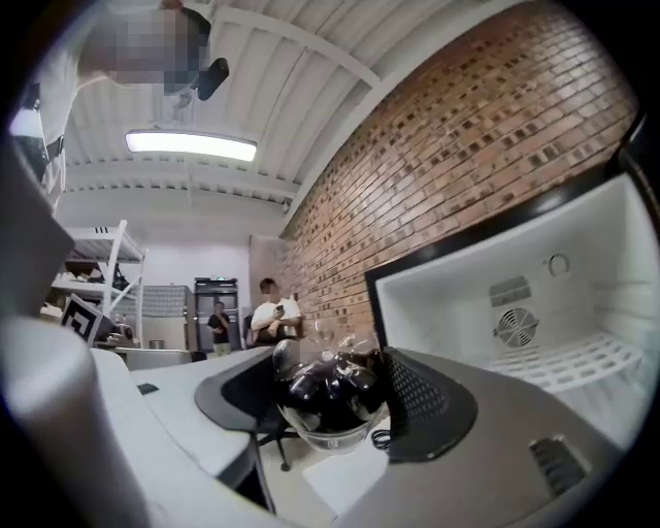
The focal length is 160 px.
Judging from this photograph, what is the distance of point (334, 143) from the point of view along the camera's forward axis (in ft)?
4.086

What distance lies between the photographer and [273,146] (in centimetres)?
146.0

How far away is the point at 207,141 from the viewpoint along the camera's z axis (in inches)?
33.84

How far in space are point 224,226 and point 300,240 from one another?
1.239 m

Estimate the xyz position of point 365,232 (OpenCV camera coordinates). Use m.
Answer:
(0.206, -0.204, 0.929)

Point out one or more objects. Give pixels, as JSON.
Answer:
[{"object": "dark bottle", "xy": [329, 397]}]

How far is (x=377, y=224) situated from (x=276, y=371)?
87.5 centimetres

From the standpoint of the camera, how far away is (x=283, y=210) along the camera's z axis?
231.5cm

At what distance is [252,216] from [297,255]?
0.973 m

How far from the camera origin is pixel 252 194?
201.8 cm

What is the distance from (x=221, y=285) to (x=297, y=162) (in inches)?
228.33

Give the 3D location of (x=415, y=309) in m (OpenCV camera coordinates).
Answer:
(0.162, 0.086, 0.277)

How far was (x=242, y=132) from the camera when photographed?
1162 mm

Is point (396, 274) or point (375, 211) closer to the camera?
point (396, 274)

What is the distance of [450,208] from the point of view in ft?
1.737

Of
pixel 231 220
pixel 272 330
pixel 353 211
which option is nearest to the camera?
pixel 353 211

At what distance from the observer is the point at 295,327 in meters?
1.687

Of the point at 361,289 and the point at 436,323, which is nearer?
the point at 436,323
